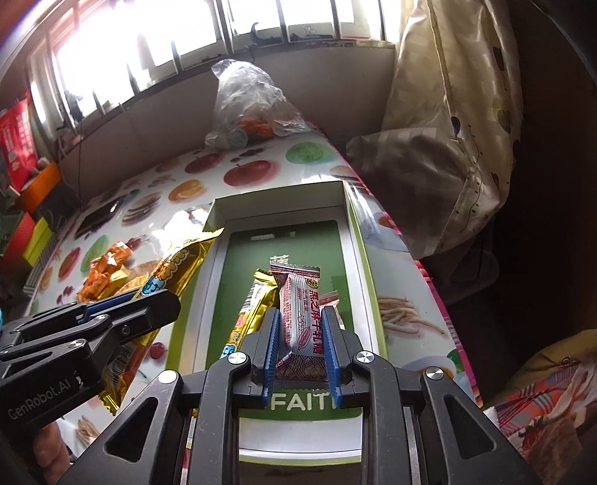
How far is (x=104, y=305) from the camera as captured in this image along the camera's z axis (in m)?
0.097

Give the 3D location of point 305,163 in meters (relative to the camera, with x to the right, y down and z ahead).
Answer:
(0.013, -0.144, 0.346)

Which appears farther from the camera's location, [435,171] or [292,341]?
[435,171]

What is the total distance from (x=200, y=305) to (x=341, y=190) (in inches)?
7.30

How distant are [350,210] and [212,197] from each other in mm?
219

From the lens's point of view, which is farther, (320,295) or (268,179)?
(268,179)

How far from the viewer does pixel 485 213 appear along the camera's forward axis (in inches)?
14.25

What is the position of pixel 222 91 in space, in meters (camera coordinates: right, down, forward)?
(-0.147, -0.320, 0.352)

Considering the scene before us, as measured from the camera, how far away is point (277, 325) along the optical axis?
109mm

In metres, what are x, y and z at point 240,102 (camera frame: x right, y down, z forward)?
(-0.111, -0.296, 0.366)

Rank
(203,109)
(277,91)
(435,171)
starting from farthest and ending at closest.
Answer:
(203,109) > (435,171) > (277,91)

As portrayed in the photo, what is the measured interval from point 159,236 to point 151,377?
0.202 m

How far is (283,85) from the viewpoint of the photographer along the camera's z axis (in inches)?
18.48

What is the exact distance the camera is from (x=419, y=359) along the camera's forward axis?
0.453 ft

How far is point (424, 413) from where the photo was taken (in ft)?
0.178

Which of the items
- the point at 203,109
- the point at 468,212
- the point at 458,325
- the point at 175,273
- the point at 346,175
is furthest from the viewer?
the point at 458,325

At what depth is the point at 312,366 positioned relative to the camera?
3.84 inches

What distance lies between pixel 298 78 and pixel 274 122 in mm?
223

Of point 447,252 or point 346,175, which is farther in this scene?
point 447,252

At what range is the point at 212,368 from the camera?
0.232 ft

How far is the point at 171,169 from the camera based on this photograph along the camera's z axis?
1.505 ft

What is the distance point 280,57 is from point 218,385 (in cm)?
63.7

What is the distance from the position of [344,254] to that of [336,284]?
3.4 cm
